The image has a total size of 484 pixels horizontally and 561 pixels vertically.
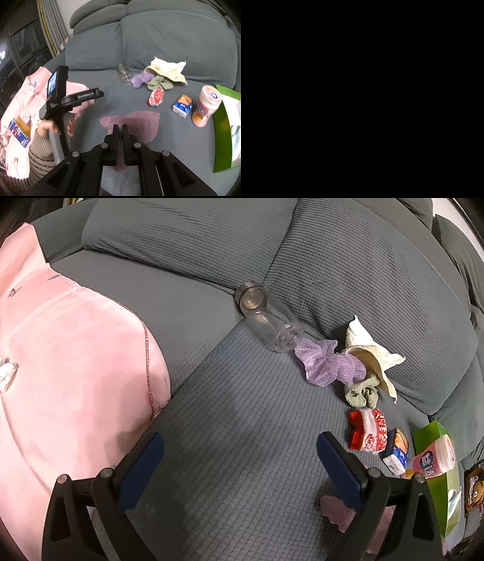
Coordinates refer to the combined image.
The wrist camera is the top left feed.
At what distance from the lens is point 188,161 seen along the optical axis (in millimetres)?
142

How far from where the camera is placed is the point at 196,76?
0.303 metres

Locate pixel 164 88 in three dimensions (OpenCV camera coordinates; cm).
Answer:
(16.7, -5.3, 31.2)

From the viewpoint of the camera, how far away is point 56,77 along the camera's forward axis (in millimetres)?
154

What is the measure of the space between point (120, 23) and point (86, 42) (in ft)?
0.953

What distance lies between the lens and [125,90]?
39.1 centimetres

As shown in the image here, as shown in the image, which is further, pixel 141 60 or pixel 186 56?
pixel 141 60

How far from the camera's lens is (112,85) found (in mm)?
442

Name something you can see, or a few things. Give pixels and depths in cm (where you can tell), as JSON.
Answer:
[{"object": "pink bottle", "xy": [207, 105]}, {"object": "red-white packet", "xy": [156, 96], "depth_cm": 26.5}, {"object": "blue tissue pack", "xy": [183, 105], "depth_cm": 22.5}, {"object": "green box", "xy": [223, 120]}, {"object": "grey sofa seat", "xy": [173, 143], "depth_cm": 18.9}, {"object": "mauve fluffy cloth", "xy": [140, 125]}]

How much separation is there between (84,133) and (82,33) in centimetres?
77.3

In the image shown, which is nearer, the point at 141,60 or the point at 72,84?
the point at 141,60

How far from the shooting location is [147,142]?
0.207 m

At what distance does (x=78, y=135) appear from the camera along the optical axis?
0.929 ft

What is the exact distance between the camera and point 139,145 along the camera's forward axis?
76mm

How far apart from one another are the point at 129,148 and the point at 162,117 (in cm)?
21.3

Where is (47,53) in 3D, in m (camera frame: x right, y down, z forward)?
(-1.208, -0.841, 1.033)

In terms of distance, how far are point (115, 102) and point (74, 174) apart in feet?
1.023

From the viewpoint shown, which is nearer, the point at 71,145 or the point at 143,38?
the point at 71,145
